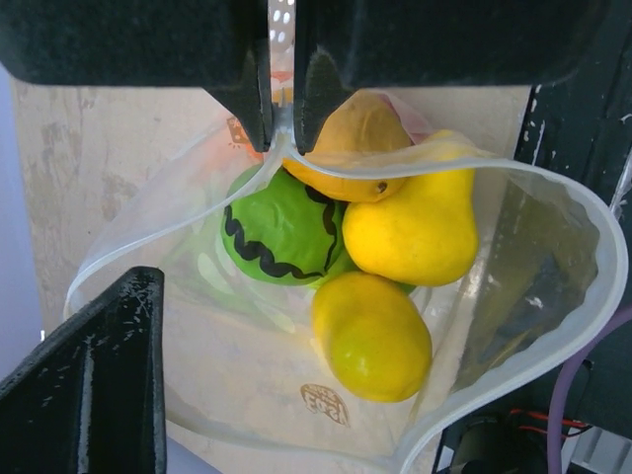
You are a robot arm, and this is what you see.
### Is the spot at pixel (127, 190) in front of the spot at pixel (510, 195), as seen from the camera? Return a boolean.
False

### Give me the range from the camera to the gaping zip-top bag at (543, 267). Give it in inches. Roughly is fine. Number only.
11

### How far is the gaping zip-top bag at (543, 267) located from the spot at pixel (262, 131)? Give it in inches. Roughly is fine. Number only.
10

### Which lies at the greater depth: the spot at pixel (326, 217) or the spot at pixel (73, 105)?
spot at pixel (73, 105)

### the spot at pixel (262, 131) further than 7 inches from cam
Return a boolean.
False

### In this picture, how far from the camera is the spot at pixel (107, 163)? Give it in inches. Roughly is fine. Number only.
21

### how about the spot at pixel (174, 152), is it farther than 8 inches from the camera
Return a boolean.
True

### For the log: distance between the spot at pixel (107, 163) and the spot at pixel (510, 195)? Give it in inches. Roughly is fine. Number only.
19

